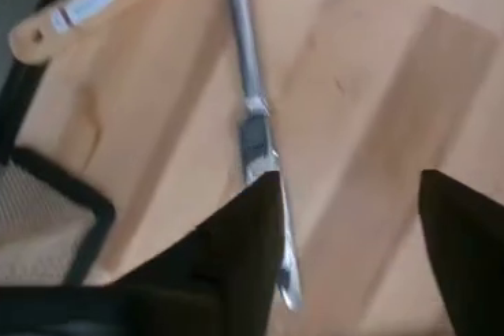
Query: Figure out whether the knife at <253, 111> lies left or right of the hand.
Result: left
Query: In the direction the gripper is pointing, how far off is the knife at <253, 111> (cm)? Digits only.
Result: 12.9
